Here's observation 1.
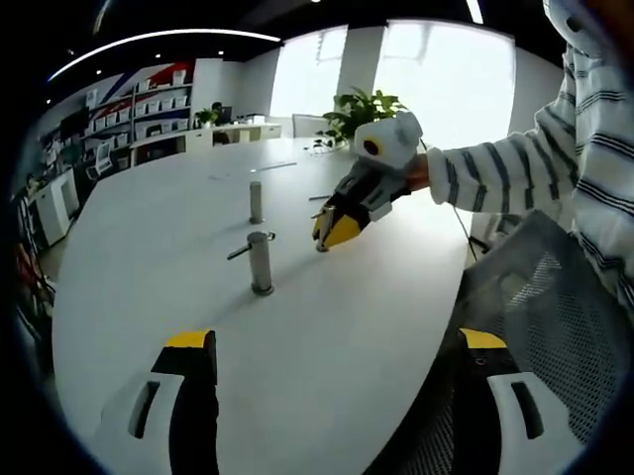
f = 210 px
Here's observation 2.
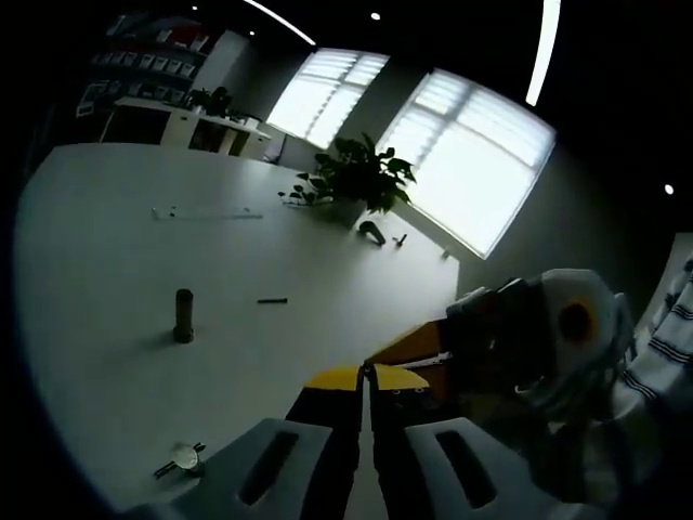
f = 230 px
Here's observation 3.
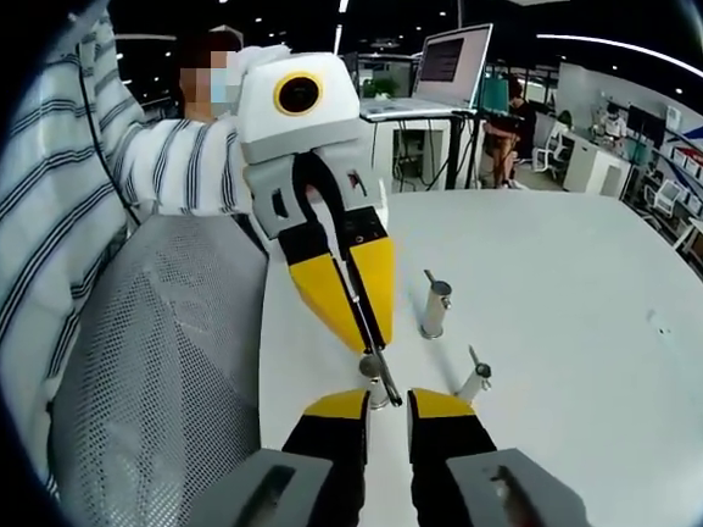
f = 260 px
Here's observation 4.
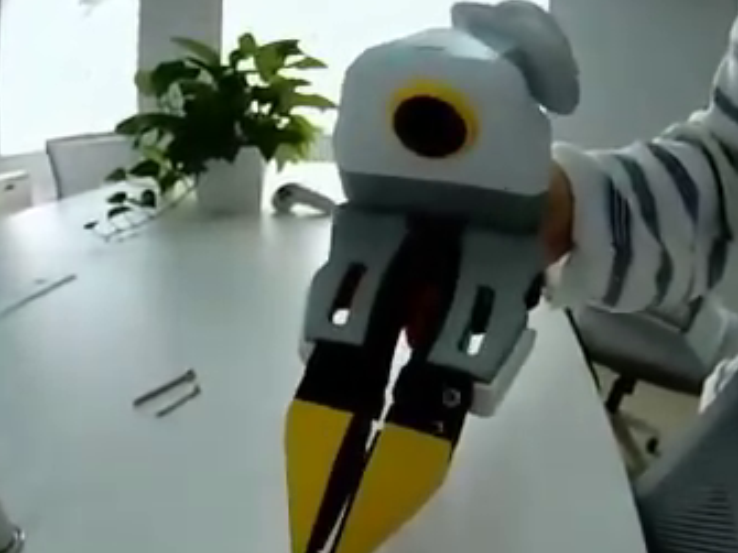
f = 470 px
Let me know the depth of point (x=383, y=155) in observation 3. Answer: approx. 72.8 inches
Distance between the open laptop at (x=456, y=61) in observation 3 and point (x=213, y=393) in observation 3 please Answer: approx. 31.5 inches
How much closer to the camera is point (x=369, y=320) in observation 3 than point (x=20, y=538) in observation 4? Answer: 1.3 inches
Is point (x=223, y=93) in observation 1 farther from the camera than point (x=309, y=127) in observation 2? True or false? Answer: true
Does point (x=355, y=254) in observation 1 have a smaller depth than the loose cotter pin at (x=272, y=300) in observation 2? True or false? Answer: true
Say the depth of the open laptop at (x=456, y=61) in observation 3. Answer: approx. 18.5 inches
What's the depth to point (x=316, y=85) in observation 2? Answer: approx. 111.0 inches
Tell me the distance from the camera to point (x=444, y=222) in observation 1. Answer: approx. 17.5 inches
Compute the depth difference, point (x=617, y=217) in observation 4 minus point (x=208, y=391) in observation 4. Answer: approx. -2.4 inches
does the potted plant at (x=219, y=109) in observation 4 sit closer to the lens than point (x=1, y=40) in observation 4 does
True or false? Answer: true
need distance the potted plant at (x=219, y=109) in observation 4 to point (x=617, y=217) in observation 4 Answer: approx. 28.9 inches
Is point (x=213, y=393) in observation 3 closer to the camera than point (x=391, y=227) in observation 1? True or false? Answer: true
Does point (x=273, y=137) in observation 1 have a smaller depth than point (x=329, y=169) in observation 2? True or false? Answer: false
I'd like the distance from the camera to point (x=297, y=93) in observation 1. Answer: approx. 120.9 inches
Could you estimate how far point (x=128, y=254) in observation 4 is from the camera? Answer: approx. 22.9 inches
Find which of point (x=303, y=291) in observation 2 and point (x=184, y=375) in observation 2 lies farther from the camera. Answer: point (x=303, y=291) in observation 2
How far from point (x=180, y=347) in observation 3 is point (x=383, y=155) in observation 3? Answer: approx. 75.7 inches
